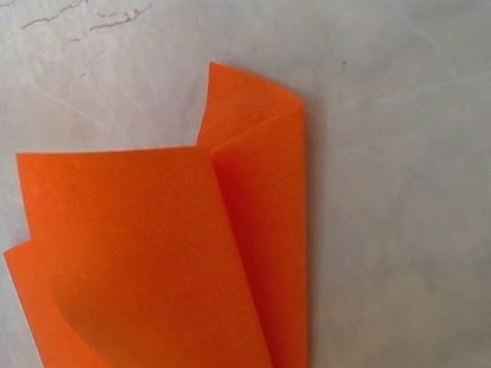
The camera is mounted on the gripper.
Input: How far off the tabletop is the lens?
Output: 6.2 centimeters
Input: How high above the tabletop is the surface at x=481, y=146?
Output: 0.0 centimeters
